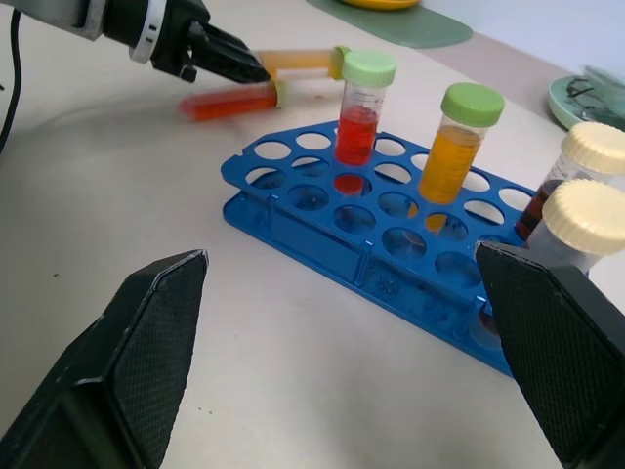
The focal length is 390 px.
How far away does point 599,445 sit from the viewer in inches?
2.38

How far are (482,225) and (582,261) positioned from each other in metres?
0.090

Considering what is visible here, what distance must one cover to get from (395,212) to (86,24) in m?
0.260

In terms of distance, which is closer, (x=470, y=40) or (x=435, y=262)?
(x=435, y=262)

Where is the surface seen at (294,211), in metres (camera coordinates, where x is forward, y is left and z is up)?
(0.247, 0.012, 0.014)

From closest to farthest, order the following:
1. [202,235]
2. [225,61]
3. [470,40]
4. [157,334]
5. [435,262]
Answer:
[157,334] → [435,262] → [202,235] → [225,61] → [470,40]

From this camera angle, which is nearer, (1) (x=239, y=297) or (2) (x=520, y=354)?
(2) (x=520, y=354)

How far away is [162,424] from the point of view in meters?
0.070

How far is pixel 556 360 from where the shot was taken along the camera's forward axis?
7.0cm

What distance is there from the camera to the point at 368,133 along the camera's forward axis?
0.271 meters

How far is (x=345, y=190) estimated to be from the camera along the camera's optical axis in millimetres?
288

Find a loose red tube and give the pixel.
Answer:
(229, 101)

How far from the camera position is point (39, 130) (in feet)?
1.145

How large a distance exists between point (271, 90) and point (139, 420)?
390mm

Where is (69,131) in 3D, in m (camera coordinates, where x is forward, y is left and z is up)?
(0.353, 0.225, 0.095)

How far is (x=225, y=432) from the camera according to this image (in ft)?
0.630

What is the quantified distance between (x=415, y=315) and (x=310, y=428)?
0.096 metres

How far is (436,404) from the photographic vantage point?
21.4cm
